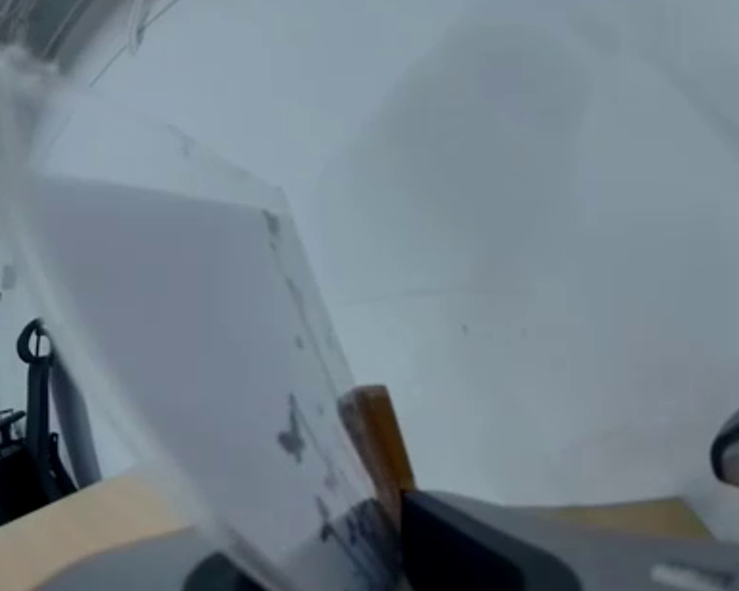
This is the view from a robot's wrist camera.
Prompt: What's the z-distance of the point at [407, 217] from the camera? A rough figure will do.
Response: about 386 mm

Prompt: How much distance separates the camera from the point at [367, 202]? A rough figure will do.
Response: about 405 mm

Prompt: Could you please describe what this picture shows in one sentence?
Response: A blurry close-up shows a clear, smudged plastic-looking panel tilted beside an orange-brown piece at the gripper, with a pale background and a black object at the left.

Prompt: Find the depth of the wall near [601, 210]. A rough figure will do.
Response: about 308 mm

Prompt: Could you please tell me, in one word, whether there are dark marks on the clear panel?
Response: Yes

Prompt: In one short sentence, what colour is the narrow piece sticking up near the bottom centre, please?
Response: It is orange-brown.

